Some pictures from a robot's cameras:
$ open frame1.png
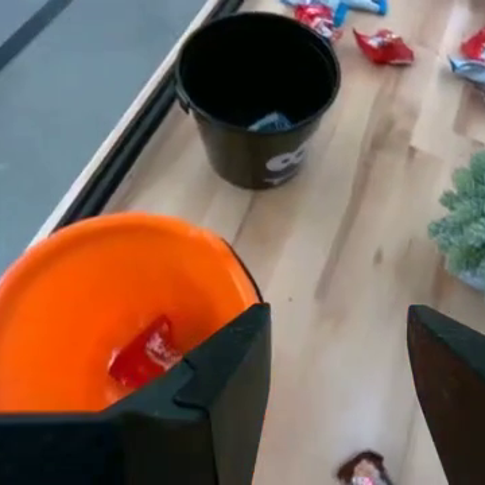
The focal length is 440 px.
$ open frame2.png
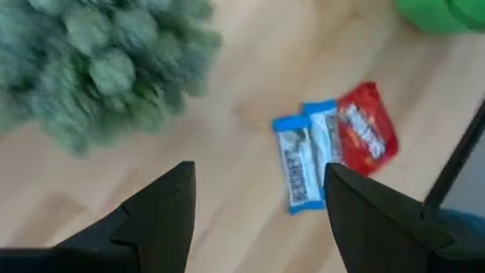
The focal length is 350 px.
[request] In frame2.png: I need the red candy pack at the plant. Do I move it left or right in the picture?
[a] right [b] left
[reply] [b] left
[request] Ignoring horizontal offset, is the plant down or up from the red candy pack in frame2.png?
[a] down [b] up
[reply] [b] up
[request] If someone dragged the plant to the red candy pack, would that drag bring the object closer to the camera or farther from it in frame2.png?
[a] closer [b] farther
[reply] [b] farther
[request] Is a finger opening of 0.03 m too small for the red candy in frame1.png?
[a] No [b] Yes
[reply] [b] Yes
